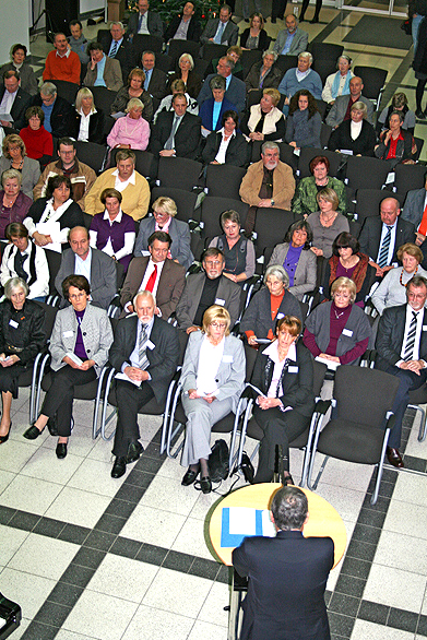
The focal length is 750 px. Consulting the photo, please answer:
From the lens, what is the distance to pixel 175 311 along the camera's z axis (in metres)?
6.46

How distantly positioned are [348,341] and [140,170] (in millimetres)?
3552

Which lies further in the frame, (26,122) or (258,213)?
(26,122)

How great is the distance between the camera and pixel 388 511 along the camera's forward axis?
204 inches

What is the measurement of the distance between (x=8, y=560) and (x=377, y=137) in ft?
22.8

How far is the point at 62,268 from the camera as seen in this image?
6.47 metres

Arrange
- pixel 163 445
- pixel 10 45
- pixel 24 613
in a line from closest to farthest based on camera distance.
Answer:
pixel 24 613
pixel 163 445
pixel 10 45

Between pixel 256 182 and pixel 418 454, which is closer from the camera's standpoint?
pixel 418 454

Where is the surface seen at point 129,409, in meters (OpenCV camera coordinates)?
(-0.62, 0.65, 5.50)

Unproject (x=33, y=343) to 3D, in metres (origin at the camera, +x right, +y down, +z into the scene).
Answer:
(-1.40, 0.18, 5.83)

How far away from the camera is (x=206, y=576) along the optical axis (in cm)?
463

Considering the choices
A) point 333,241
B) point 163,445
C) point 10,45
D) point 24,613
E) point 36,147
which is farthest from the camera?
point 10,45

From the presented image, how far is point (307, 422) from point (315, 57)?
778cm

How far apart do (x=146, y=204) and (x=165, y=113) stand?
1705mm

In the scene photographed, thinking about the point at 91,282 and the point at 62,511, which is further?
the point at 91,282

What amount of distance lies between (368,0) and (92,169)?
42.2 feet

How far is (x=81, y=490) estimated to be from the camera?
17.4 feet

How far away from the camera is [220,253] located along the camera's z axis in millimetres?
6191

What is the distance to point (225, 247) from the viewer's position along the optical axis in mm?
6809

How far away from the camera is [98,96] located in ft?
31.9

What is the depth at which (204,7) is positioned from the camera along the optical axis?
489 inches

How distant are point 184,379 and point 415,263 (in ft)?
7.31

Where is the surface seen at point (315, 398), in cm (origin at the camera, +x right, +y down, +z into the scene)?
(74, 57, 549)
